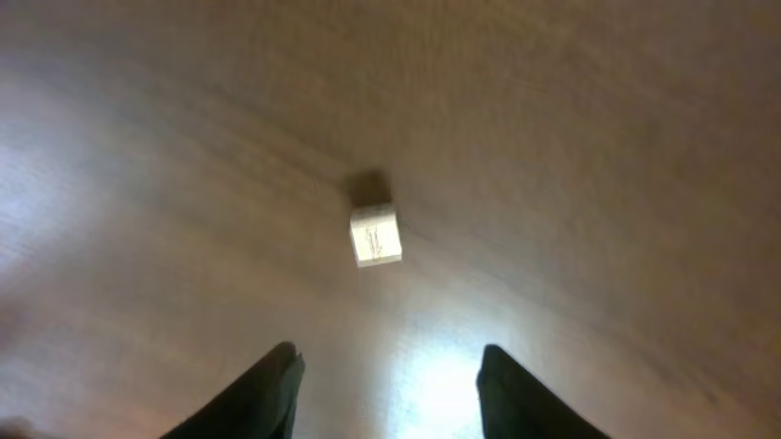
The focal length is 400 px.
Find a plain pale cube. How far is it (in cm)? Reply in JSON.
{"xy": [372, 221], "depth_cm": 25.8}
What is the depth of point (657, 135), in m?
0.277
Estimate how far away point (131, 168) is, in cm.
27.9
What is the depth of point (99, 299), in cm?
30.5
